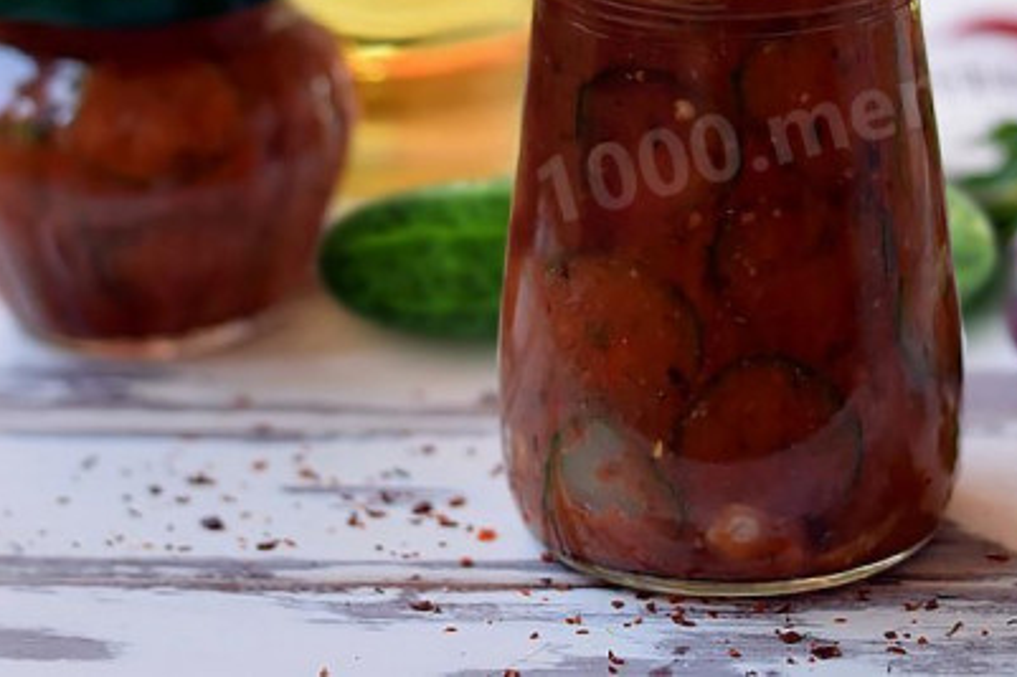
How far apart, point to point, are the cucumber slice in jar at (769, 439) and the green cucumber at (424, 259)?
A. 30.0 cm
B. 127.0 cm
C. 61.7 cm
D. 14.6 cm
D. 14.6 cm
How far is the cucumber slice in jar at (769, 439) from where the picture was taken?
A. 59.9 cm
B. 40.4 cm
A. 59.9 cm
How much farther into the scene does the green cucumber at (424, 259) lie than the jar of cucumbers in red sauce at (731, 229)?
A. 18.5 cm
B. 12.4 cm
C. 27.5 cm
B. 12.4 cm
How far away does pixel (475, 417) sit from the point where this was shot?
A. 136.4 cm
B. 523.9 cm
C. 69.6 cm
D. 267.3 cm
C. 69.6 cm
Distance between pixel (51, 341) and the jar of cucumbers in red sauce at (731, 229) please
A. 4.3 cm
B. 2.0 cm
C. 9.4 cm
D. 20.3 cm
D. 20.3 cm
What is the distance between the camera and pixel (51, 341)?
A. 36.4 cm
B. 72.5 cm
B. 72.5 cm
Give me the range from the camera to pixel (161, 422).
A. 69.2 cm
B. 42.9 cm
A. 69.2 cm
